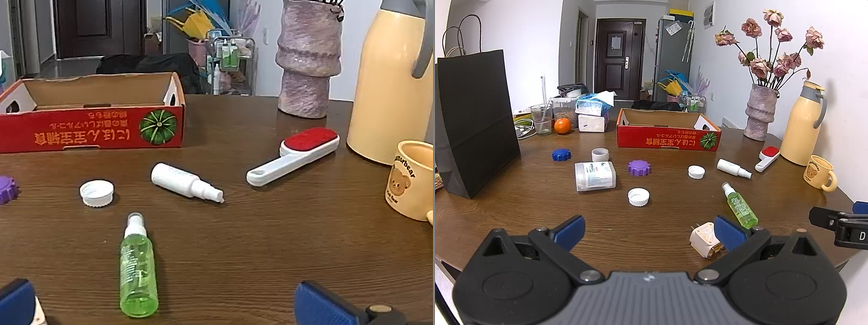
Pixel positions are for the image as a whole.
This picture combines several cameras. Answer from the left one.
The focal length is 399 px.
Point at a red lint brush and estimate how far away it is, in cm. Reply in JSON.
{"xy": [294, 154], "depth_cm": 57.2}
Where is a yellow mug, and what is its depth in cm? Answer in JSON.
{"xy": [424, 186], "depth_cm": 43.0}
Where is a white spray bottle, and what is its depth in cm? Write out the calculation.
Pixel: (184, 182)
Edges: (152, 171), (224, 199)
Span in pixels = √((224 - 152)² + (199 - 171)²) = 77 px
Real span ≈ 10.2 cm
Distance from the camera = focal length · real span / span in pixels = 399 · 10.2 / 77 = 52.9 cm
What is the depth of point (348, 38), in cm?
105.8
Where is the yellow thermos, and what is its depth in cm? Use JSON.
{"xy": [395, 76], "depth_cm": 52.7}
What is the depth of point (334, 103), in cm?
87.5
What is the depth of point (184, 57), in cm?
183.3
